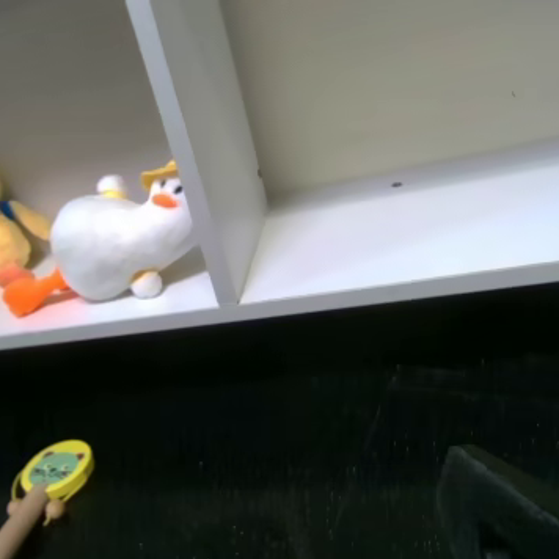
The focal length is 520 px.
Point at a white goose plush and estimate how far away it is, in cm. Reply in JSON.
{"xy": [121, 237], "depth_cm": 35.0}
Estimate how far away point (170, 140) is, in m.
0.280
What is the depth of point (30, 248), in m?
0.499
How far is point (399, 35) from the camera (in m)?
0.402
